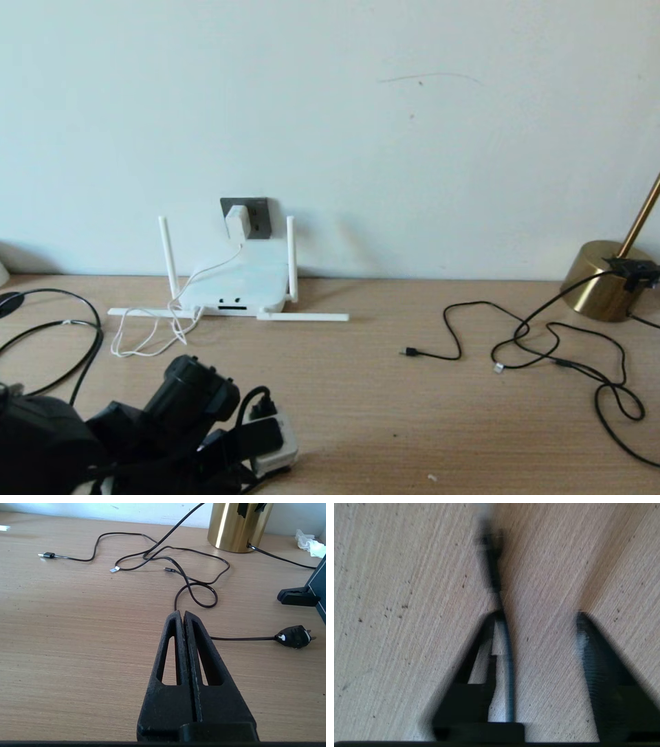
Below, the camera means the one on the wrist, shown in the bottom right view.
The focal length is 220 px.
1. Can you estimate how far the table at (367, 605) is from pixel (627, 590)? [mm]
159
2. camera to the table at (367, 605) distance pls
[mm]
145
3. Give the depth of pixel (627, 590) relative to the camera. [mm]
122
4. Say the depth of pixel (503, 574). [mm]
126
